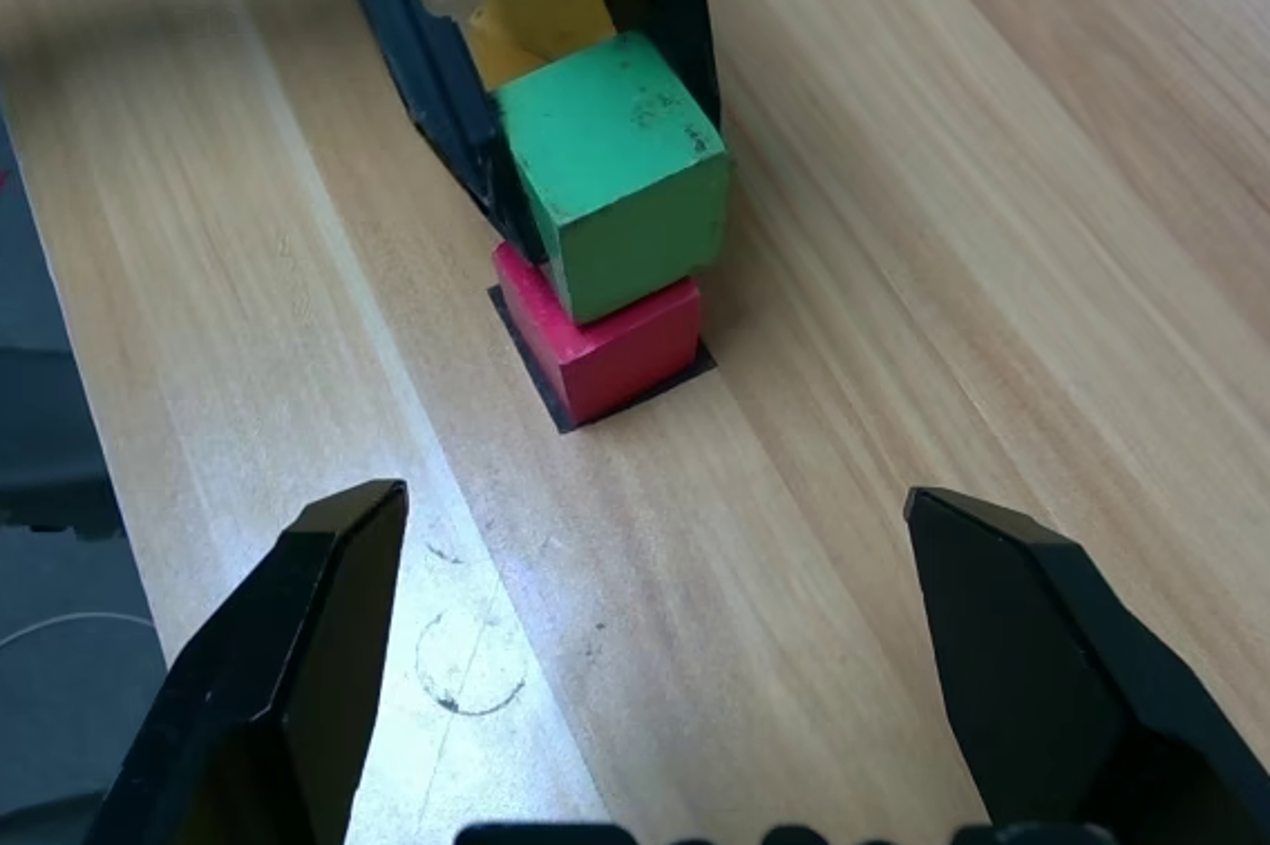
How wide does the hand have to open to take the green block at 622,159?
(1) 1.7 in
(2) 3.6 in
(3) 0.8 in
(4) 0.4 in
1
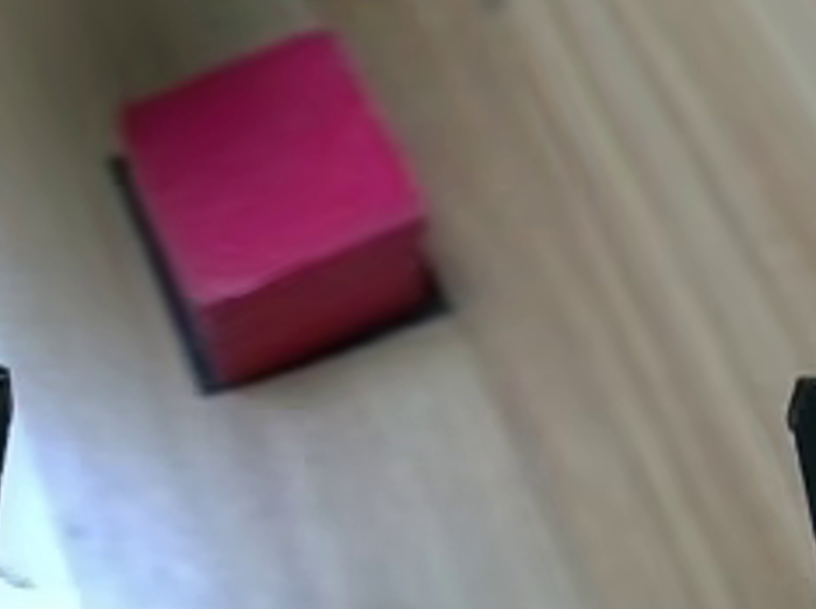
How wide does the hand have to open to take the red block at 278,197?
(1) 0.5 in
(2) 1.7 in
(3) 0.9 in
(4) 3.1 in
2
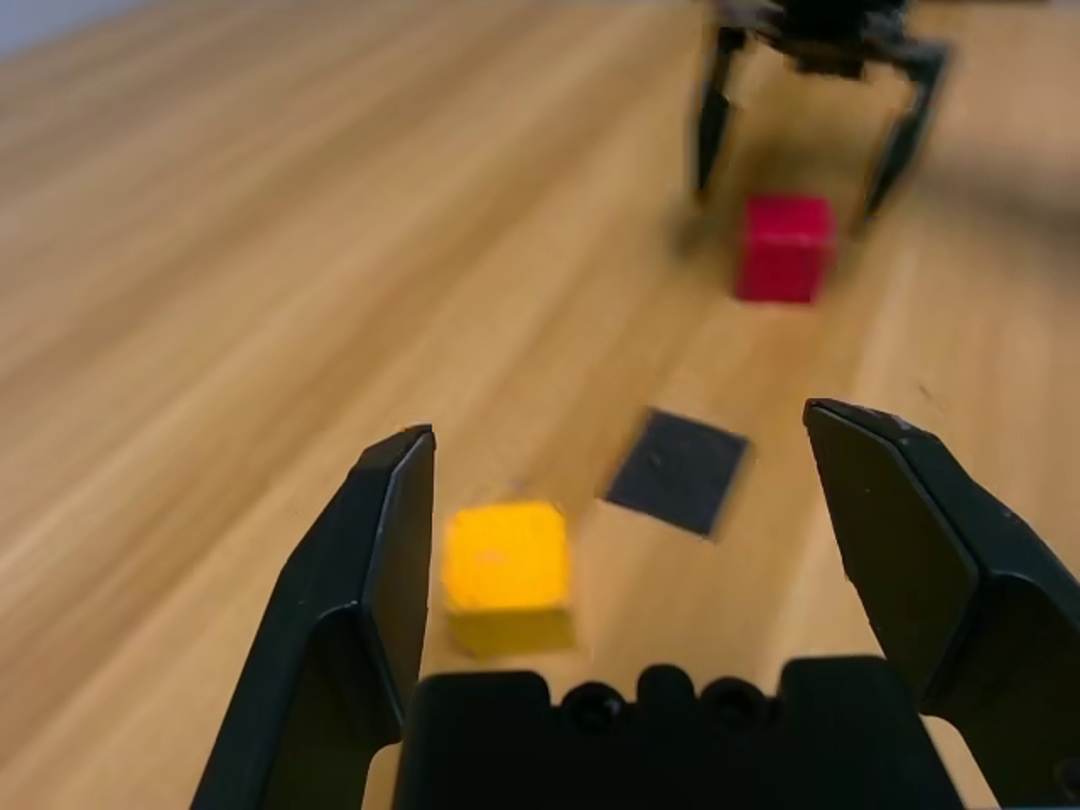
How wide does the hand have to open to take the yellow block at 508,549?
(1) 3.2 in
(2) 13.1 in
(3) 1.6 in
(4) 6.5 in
3
